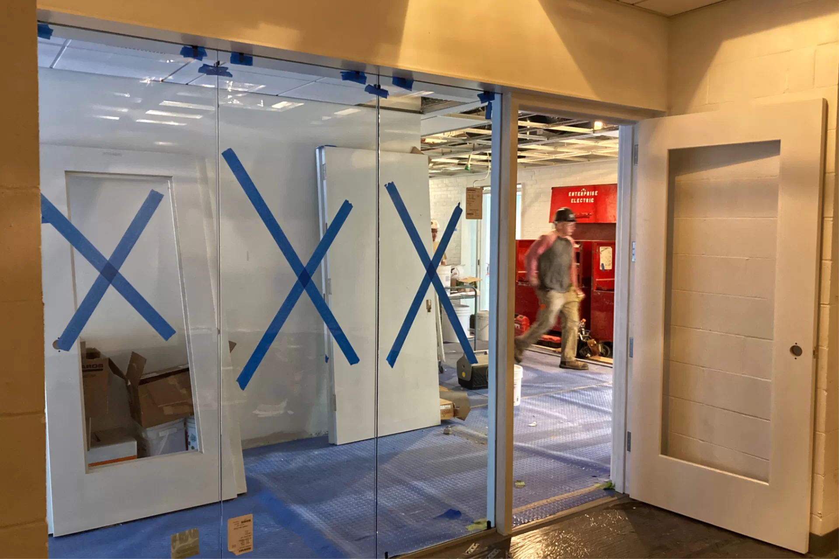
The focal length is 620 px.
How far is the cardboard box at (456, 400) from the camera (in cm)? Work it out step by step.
Edge pixels: (440, 385), (465, 418)
Actual size ≈ 30.3 cm
Size in the image = √((465 - 440)² + (418 - 385)²) = 41 px
Distance = focal length × actual size / size in the image = 620 × 30.3 / 41 = 458.2 cm
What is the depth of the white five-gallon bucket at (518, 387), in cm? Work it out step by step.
Edge pixels: (518, 364), (517, 406)
Actual size ≈ 36.9 cm
Size in the image = √((518 - 517)² + (406 - 364)²) = 42 px
Distance = focal length × actual size / size in the image = 620 × 36.9 / 42 = 544.7 cm
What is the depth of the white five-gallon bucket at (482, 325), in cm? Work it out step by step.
Edge pixels: (482, 310), (481, 340)
Actual size ≈ 21.0 cm
Size in the image = √((482 - 481)² + (340 - 310)²) = 30 px
Distance = focal length × actual size / size in the image = 620 × 21.0 / 30 = 434.0 cm
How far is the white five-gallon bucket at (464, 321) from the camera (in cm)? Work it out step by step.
Edge pixels: (457, 302), (456, 342)
Actual size ≈ 24.4 cm
Size in the image = √((457 - 456)² + (342 - 302)²) = 40 px
Distance = focal length × actual size / size in the image = 620 × 24.4 / 40 = 378.2 cm
